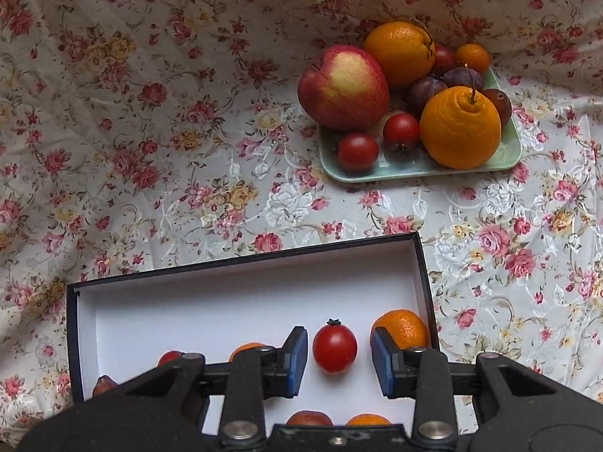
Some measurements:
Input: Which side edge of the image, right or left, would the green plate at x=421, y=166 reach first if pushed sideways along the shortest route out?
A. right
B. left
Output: A.
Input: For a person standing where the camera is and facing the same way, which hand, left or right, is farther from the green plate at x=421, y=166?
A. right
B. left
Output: B.
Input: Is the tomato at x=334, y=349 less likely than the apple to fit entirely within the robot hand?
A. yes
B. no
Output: B.
